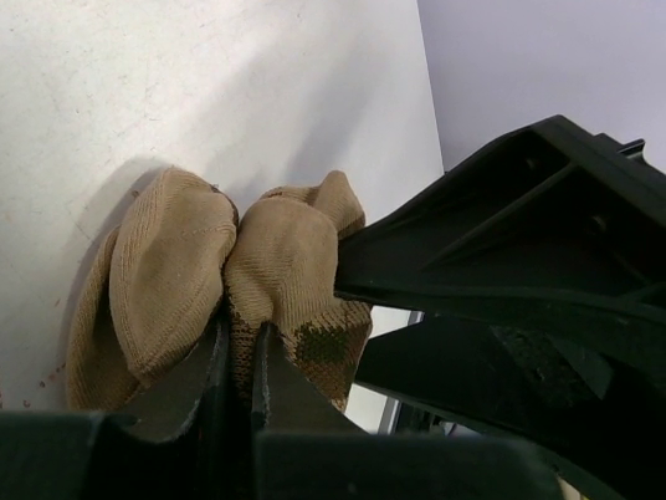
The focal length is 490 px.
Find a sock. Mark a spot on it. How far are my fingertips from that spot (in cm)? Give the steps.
Where the fingertips would meet: pixel (247, 332), depth ≈ 14.9 cm
Sock: pixel (150, 295), depth ≈ 11.8 cm
Ahead = object depth - fingertip depth = 11.8 - 14.9 = -3.1 cm
Right of the fingertips ≈ -2.2 cm
Down from the fingertips ≈ -1.3 cm
Total distance = √(ahead² + right² + down²) = √((-3.1)² + (-2.2)² + (-1.3)²) = 4.0 cm
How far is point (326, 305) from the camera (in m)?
0.15
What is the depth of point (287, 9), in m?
0.22
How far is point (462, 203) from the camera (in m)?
0.15
